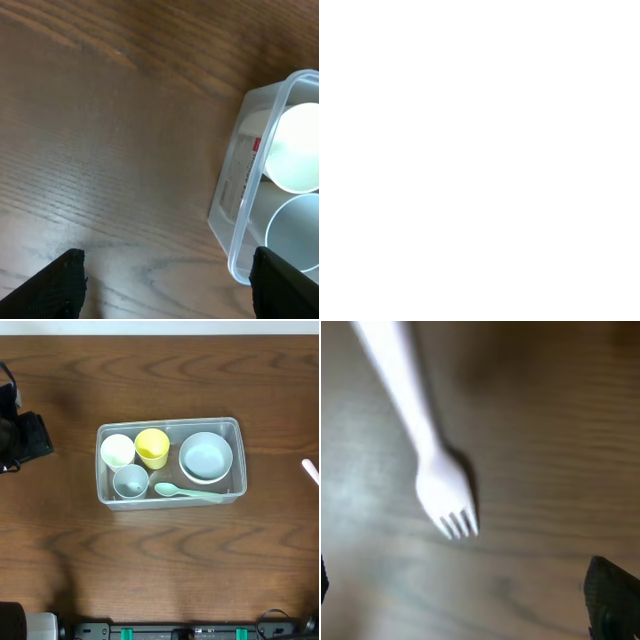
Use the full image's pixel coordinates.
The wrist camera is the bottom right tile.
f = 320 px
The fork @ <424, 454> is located 8.4 cm from the end effector's fingertips.
